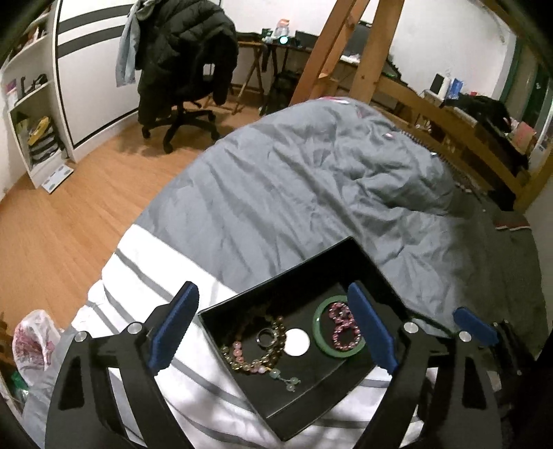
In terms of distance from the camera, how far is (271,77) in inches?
66.41

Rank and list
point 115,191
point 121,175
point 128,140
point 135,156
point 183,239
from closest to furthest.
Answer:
point 183,239
point 115,191
point 121,175
point 135,156
point 128,140

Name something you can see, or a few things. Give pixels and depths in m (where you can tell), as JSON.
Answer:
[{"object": "dark ring", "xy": [268, 337]}, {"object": "black jacket", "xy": [187, 62], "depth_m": 0.753}, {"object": "pink bead bracelet", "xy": [342, 326]}, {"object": "plastic bag", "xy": [33, 342]}, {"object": "pale green charm", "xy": [289, 380], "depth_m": 0.170}, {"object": "green bangle", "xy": [320, 337]}]

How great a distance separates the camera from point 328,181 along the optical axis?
0.314 metres

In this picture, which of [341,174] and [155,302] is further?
[341,174]

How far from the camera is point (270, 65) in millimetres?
1569

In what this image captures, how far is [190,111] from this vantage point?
4.246 feet

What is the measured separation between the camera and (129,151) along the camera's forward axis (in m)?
1.172

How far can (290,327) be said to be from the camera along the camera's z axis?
8.12 inches

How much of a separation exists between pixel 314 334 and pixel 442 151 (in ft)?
3.131

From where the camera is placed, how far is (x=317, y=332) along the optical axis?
204mm

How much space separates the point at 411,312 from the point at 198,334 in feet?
0.886

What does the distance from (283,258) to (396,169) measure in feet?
0.874

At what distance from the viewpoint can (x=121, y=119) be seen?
1272mm

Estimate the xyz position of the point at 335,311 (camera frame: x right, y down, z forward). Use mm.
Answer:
(71, 94, 227)

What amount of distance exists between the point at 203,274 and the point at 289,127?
0.961ft

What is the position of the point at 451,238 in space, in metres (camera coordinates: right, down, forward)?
(0.348, 0.018, 0.311)

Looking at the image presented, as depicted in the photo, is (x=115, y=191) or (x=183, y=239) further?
(x=115, y=191)
